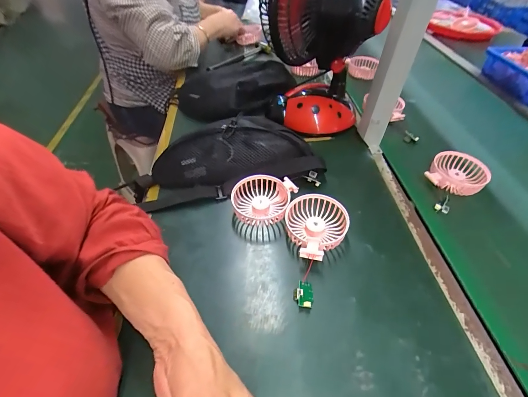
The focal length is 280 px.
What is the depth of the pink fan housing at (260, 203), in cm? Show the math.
Endpoints: (231, 191), (298, 191)
Actual span ≈ 10.5 cm
Span in the image = 298 - 231 = 67 px
Depth = focal length · actual span / span in the image = 280 · 10.5 / 67 = 43.9 cm
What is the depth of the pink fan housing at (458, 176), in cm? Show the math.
Endpoints: (433, 158), (484, 187)
Actual span ≈ 10.3 cm
Span in the image = √((484 - 433)² + (187 - 158)²) = 59 px
Depth = focal length · actual span / span in the image = 280 · 10.3 / 59 = 48.9 cm
